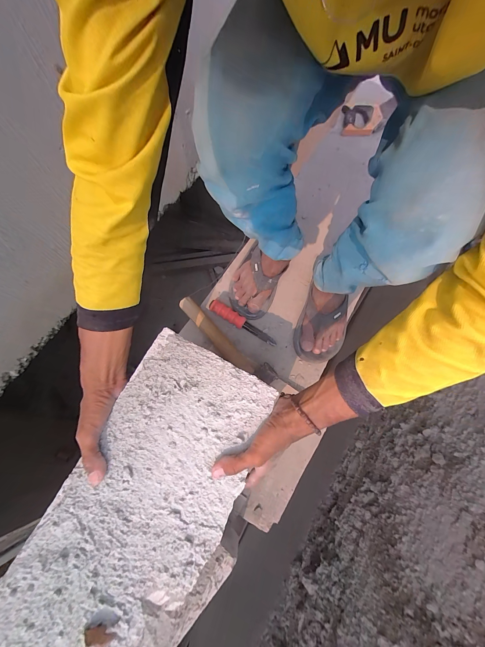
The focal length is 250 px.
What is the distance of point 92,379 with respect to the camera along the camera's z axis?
33.6cm

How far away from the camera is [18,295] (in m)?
0.667

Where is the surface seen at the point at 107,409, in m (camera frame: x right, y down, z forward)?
(-0.183, 0.116, 0.343)

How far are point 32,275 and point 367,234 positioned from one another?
787mm

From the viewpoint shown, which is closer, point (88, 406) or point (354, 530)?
point (88, 406)

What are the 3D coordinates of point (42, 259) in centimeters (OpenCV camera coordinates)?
(-53.1, -17.0, 67.3)

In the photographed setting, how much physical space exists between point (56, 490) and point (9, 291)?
1.914 m

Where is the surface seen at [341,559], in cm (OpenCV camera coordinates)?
(19.2, 45.8, 49.3)

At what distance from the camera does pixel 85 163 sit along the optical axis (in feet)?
0.769

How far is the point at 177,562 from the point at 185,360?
9.37 inches

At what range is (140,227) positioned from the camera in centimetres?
28.8

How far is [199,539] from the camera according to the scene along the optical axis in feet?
1.003

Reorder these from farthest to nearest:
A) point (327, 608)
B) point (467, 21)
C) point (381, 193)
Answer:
point (327, 608) > point (381, 193) > point (467, 21)

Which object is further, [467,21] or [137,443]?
[137,443]

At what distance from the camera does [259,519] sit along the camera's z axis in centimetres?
50.7

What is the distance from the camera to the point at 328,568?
19.71 inches

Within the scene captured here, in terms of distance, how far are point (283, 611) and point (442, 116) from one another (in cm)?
90.6

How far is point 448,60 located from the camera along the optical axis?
17.4 centimetres

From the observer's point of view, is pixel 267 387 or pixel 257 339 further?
pixel 257 339

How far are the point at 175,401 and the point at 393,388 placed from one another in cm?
26.6

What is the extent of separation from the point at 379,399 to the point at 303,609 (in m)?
0.548

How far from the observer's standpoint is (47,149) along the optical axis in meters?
0.666

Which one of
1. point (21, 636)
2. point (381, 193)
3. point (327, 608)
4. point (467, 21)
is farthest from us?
point (327, 608)
